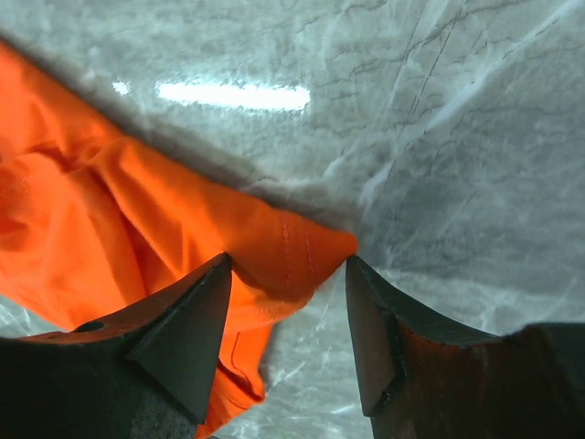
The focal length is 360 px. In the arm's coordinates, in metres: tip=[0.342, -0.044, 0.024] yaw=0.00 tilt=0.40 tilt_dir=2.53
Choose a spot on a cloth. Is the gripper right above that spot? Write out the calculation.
Cloth: at (106, 221)
Going straight down, the gripper lands at: (286, 262)
Error right in the image: about -0.076 m
Error up in the image: about 0.013 m
Image right, in the arm's axes = (cos(yaw), sin(yaw)) = (cos(0.00), sin(0.00)) = (1.000, 0.000)
Image up, in the arm's axes = (-sin(yaw), cos(yaw)) = (0.000, 1.000)
Move = error right * image right + error up * image up = -0.076 * (1.000, 0.000) + 0.013 * (0.000, 1.000) = (-0.076, 0.013) m
New position = tip + move = (0.342, -0.044) + (-0.076, 0.013) = (0.266, -0.031) m
Distance to move = sqrt((-0.076)^2 + 0.013^2) = 0.077 m
Lined up (within 0.02 m)? 0.077 >= 0.02, so no
